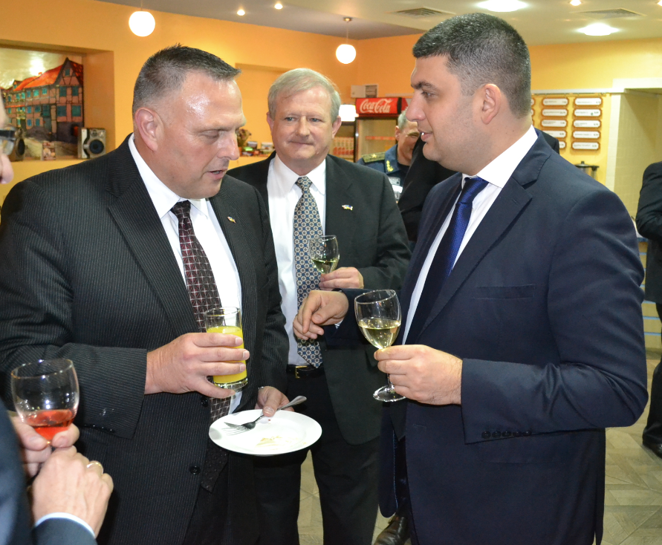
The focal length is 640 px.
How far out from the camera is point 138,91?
1.97 metres

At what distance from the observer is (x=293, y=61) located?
41.8 feet

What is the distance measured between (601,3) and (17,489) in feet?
27.7

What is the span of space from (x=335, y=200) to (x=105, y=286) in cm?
130

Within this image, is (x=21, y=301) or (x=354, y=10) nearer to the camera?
(x=21, y=301)

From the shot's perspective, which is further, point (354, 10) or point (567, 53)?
point (567, 53)

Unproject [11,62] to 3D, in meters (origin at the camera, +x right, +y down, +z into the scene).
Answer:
(-4.89, -3.22, 9.87)

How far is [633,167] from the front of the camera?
35.3ft

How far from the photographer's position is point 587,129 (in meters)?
10.5

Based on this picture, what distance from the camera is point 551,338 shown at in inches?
64.4

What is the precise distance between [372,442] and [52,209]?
1.70 meters

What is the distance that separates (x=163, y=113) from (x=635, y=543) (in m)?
3.13

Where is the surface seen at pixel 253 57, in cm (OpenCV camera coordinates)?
(-144, -402, 1202)

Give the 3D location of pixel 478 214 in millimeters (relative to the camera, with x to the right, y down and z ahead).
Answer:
(415, -163, 1818)

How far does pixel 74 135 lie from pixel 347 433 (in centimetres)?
945

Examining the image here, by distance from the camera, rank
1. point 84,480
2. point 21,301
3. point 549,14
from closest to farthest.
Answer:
1. point 84,480
2. point 21,301
3. point 549,14

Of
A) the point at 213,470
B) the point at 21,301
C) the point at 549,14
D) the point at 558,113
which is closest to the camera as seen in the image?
the point at 21,301

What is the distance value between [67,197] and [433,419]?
3.86ft

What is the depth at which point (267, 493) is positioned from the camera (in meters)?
2.68

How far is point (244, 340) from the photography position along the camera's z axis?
2.03 meters

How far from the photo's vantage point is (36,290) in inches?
64.9

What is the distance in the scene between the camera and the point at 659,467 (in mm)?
4207

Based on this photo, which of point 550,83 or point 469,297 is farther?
point 550,83
